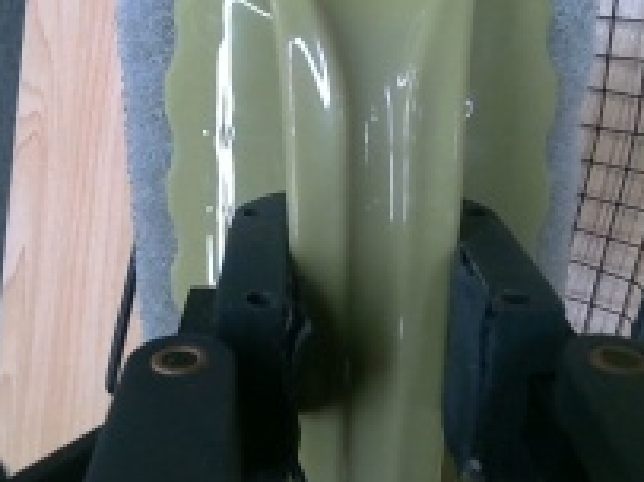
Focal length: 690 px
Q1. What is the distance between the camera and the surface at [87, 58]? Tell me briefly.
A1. Roughly 14.2 inches from the viewpoint.

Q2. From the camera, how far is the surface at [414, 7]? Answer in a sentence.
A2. It's about 3.3 inches away.

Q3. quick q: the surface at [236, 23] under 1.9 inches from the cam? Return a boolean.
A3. False

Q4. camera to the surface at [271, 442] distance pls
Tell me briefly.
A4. 3.2 inches or so.

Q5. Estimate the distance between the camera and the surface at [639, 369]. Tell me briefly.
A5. Roughly 2.9 inches.

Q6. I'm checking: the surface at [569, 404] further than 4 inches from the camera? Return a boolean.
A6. False

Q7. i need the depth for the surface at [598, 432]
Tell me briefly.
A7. Roughly 2.6 inches.

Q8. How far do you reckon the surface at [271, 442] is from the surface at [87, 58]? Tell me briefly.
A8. roughly 12.9 inches

